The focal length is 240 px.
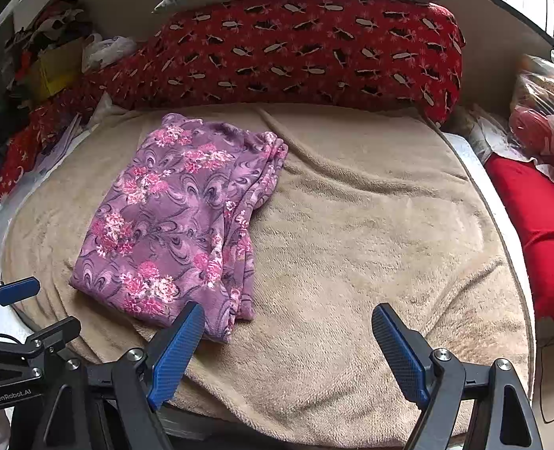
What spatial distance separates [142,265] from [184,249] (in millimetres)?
46

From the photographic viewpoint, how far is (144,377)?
0.195ft

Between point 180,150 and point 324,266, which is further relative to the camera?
point 180,150

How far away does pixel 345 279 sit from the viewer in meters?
0.222

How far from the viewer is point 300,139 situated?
374mm

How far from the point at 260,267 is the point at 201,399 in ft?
0.454

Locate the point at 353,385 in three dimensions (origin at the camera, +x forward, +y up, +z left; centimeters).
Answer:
(16.5, -13.3, -6.3)

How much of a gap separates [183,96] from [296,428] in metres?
0.736

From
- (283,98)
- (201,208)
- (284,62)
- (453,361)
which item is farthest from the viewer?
(283,98)

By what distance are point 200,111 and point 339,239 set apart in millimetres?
429

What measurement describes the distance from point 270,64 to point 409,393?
0.608 metres

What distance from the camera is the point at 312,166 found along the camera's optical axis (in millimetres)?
326

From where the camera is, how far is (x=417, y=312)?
19.5 centimetres

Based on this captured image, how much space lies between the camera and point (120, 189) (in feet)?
0.852

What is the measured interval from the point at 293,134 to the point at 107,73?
69.7cm

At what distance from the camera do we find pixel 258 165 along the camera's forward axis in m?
0.280

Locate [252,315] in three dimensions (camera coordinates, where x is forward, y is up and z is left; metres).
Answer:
(0.200, -0.077, 0.022)

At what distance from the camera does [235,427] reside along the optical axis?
0.523 ft

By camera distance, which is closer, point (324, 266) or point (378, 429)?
point (378, 429)

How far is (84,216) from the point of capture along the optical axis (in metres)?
0.299

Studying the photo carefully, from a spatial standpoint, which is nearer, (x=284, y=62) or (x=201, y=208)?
(x=201, y=208)

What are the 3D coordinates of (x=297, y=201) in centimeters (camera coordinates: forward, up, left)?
(28.6, 2.8, -2.4)

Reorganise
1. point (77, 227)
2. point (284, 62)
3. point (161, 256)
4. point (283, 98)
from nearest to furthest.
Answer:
point (161, 256), point (77, 227), point (284, 62), point (283, 98)
